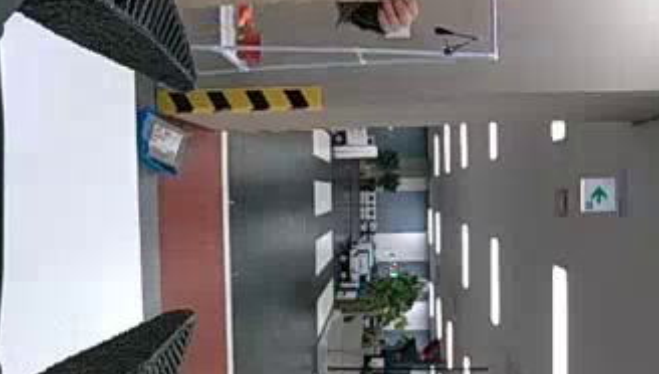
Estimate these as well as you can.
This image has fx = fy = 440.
Question: Distance of the surface at (320, 157) from the lens (m)? Digits only.
Answer: 7.51

Question: closer one? the surface at (209, 230) / the surface at (422, 69)
Answer: surface at (422, 69)

Question: distance from camera to the surface at (591, 242) (m)? Digits only.
Answer: 3.21

Question: Which is closer: the surface at (29, 135), the surface at (649, 153)?
Answer: surface at (29, 135)

